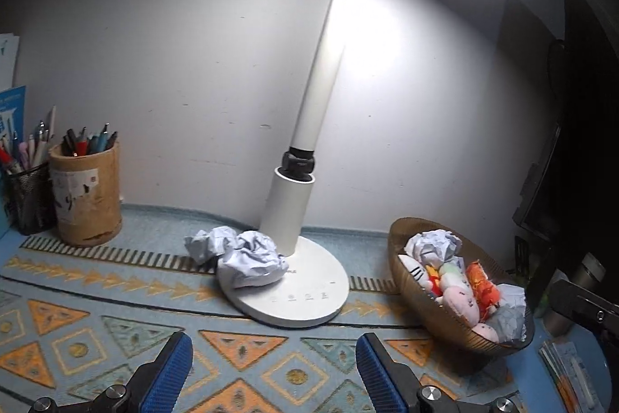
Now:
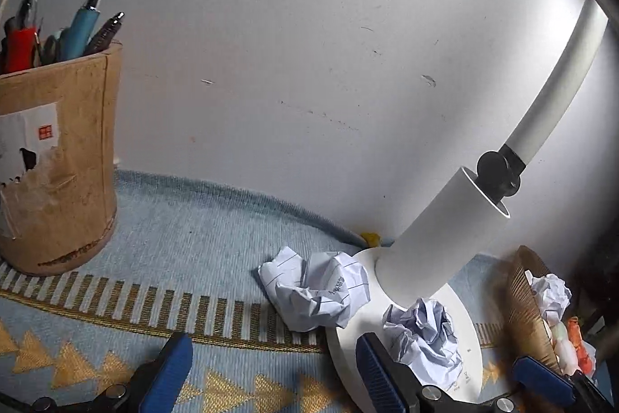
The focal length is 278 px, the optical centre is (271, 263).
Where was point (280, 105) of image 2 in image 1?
[193, 162]
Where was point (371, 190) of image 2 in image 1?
[256, 198]
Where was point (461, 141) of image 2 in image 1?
hidden
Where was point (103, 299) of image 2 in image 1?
[113, 255]
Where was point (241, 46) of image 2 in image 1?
[170, 137]
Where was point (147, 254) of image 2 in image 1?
[135, 239]
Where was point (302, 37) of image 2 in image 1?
[195, 127]
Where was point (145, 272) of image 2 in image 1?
[134, 245]
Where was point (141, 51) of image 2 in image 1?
[128, 143]
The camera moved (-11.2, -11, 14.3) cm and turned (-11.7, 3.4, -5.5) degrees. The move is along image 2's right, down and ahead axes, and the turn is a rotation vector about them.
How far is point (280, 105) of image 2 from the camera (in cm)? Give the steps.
Match in image 1: (193, 162)
Lens distortion: too large to triangulate
Estimated depth: about 15.6 cm
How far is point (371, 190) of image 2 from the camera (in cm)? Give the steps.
Match in image 1: (256, 198)
Lens distortion: too large to triangulate
Estimated depth: about 20.8 cm
